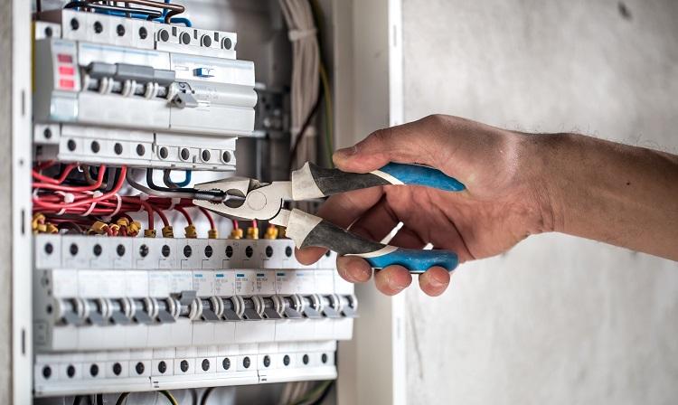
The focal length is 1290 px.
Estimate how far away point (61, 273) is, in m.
0.84
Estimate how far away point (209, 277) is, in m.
0.91
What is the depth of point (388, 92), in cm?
101.4
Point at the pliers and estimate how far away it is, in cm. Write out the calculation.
Position in the image: (321, 228)
Opposite edges: (196, 187), (456, 258)
Size in the image = √((456 - 196)² + (258 - 187)²) = 270 px
Real size ≈ 19.5 cm
Depth = focal length × real size / size in the image = 1290 × 19.5 / 270 = 93.2 cm
